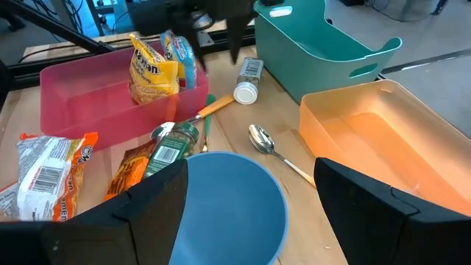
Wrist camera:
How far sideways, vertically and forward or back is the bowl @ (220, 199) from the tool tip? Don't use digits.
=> Left by three centimetres, down by fourteen centimetres and forward by sixteen centimetres
